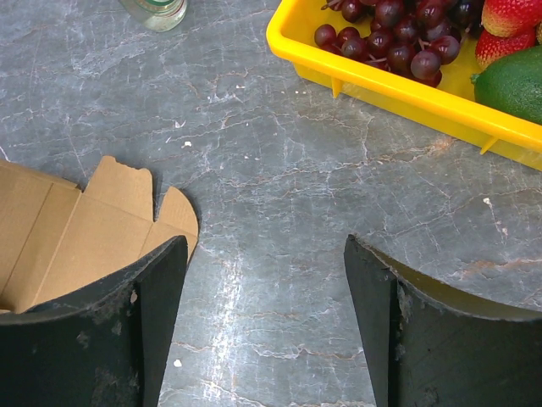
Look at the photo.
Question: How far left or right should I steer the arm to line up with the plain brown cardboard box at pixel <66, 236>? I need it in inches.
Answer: 8.2 left

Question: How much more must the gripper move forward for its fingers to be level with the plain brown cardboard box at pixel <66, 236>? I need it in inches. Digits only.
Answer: 4.4

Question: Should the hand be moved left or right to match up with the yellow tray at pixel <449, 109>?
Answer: right

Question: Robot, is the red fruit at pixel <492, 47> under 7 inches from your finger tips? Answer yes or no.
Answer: No

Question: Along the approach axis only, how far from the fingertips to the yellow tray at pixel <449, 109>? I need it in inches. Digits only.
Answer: 4.0

